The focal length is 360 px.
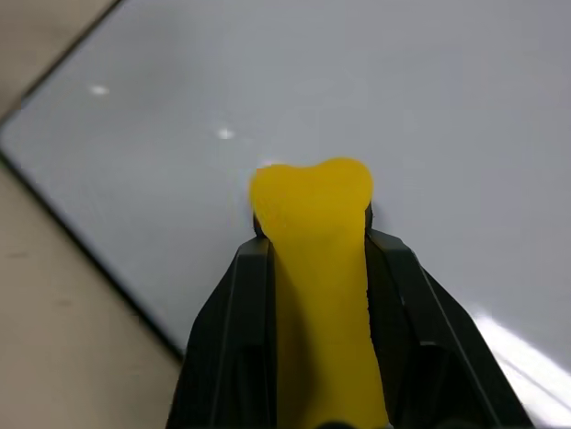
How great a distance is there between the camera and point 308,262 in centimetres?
9.0

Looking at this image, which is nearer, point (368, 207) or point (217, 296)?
point (217, 296)

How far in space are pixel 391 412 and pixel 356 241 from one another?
3.9 cm

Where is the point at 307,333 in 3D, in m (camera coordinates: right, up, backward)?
(0.005, -0.028, -0.085)

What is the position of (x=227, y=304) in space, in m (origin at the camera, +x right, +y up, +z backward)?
(-0.011, -0.017, -0.069)

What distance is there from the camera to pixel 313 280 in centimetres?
8.9

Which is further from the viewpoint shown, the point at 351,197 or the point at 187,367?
the point at 351,197

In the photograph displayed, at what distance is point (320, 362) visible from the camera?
0.273 feet

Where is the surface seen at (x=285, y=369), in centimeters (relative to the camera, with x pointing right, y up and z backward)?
(0.0, -3.5, -8.3)

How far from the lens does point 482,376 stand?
0.192ft

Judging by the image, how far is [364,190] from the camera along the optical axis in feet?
0.337

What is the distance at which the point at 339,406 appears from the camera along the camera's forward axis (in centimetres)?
8.0

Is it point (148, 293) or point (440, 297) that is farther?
point (148, 293)

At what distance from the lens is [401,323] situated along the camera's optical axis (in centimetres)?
6.6

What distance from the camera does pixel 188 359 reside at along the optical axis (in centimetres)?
6.1

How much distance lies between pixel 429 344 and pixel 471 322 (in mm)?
11

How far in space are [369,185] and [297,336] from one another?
4.7 centimetres

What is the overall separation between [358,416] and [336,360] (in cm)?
1.2

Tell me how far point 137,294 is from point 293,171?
62 millimetres

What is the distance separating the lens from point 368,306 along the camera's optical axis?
87 millimetres

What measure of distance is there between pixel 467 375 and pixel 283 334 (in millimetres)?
40
